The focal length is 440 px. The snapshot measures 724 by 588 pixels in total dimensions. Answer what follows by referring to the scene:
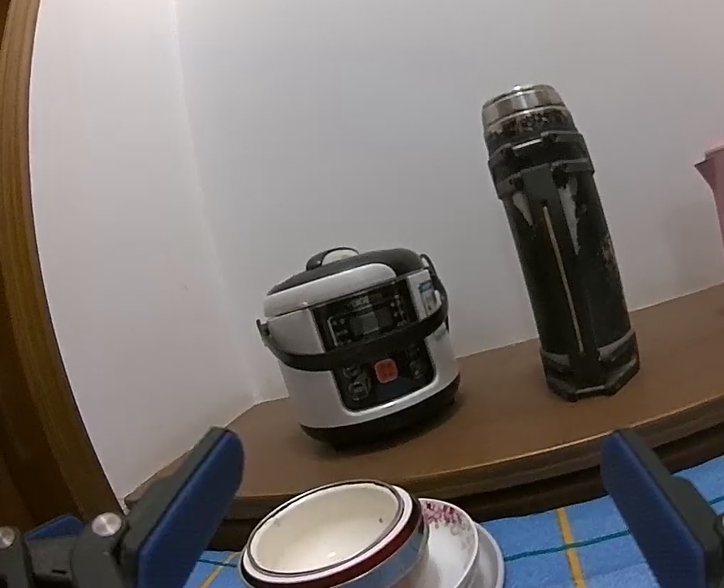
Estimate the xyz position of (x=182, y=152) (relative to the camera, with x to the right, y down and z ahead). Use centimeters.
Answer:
(-38.0, -29.2, 81.6)

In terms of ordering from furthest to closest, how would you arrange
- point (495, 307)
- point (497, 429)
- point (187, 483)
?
point (495, 307) > point (497, 429) > point (187, 483)

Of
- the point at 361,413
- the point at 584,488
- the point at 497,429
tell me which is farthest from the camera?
the point at 361,413

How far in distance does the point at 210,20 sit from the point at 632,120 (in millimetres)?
913

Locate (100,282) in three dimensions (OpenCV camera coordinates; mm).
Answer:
(-387, -20, 556)

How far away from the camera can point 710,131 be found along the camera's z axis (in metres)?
0.56

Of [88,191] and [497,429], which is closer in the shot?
[497,429]

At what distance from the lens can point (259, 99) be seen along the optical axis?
31.37 inches

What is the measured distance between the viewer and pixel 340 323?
1.454 ft

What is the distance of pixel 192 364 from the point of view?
708 mm

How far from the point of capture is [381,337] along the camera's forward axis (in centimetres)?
44.2

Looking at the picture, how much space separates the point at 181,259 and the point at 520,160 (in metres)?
0.61

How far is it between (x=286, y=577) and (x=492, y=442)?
24.6 cm

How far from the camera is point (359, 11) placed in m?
0.72

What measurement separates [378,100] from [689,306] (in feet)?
2.12

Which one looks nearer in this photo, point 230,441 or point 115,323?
point 230,441

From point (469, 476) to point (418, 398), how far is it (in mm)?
118

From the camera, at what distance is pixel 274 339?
1.581ft

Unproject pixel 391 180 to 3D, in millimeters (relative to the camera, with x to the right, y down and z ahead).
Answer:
(48, -199, 744)

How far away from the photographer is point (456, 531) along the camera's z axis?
0.901 feet

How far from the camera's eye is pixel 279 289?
482 mm

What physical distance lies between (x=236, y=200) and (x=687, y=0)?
1019 millimetres

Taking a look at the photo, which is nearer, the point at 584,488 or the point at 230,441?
the point at 230,441
